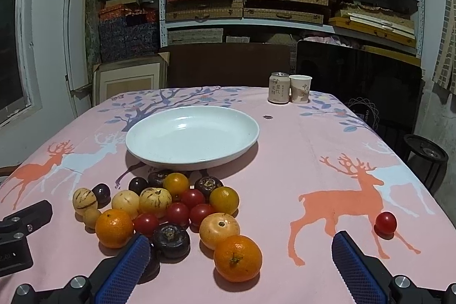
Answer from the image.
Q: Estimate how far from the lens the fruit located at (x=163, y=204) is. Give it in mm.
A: 262 millimetres
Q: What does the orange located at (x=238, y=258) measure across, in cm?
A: 4 centimetres
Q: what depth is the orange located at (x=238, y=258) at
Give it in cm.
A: 19 centimetres
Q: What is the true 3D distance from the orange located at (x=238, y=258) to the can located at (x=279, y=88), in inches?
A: 23 inches
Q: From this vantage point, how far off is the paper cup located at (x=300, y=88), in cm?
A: 65 centimetres
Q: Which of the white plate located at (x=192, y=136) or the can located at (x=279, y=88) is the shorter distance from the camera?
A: the white plate
